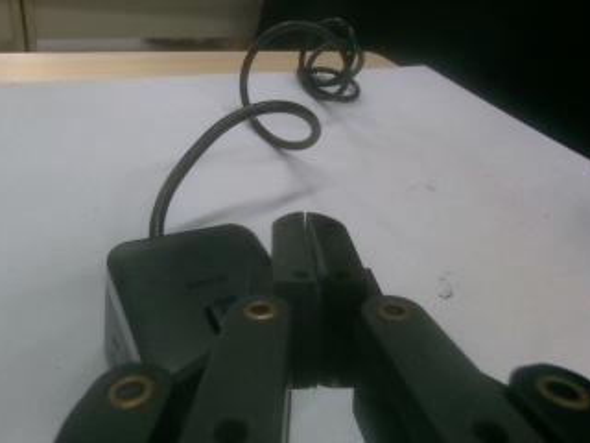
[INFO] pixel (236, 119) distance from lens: 0.220 m
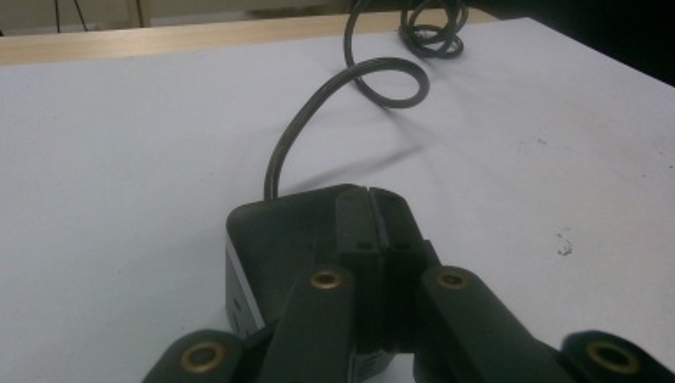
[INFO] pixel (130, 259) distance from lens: 0.176 m
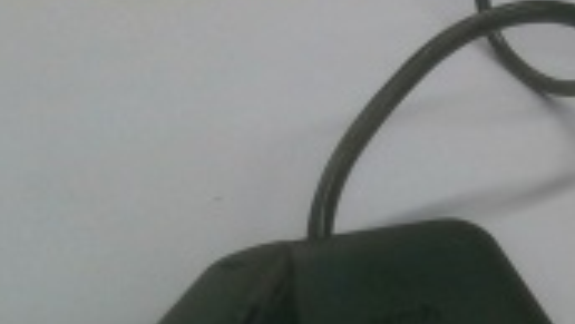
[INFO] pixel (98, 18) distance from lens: 0.335 m
